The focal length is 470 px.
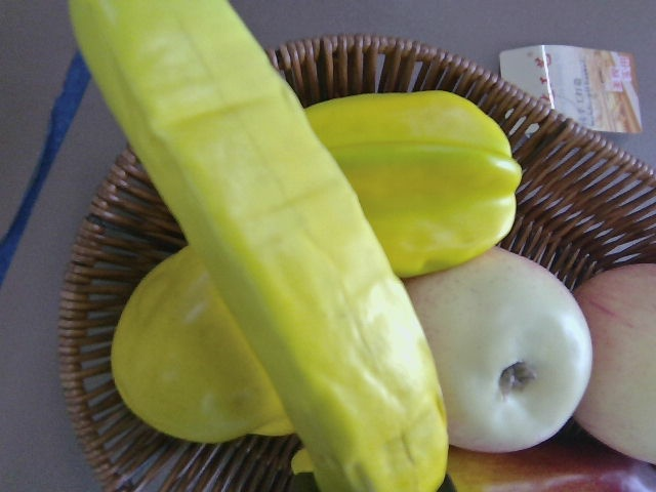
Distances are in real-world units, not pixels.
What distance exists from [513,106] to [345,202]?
11.8cm

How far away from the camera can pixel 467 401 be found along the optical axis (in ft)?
0.511

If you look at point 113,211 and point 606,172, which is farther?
point 606,172

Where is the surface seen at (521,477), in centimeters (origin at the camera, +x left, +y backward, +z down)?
(-7.3, -17.9, 8.8)

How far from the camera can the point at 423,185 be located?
16.0 centimetres

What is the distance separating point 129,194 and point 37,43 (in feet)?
0.293

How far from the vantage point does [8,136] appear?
0.679ft

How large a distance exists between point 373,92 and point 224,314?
0.357 ft

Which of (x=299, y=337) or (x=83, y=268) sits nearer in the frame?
(x=299, y=337)

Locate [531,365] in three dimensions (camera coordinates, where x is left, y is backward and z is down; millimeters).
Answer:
(-67, -158, 40)

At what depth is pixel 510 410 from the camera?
158mm

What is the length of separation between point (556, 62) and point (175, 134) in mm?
202

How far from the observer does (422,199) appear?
0.162 m

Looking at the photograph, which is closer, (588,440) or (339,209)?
(339,209)

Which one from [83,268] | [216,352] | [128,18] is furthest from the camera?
[83,268]

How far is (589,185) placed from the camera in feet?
0.687

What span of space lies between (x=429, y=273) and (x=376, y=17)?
0.422 ft

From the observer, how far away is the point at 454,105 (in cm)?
17.2

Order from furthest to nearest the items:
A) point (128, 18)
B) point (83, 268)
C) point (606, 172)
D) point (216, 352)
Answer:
point (606, 172) > point (83, 268) > point (216, 352) > point (128, 18)

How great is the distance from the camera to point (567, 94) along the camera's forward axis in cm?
22.6

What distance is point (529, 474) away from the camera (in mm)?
181

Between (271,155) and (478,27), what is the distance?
0.575 ft

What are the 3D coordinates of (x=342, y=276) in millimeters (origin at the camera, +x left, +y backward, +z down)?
(-3, -101, 7)
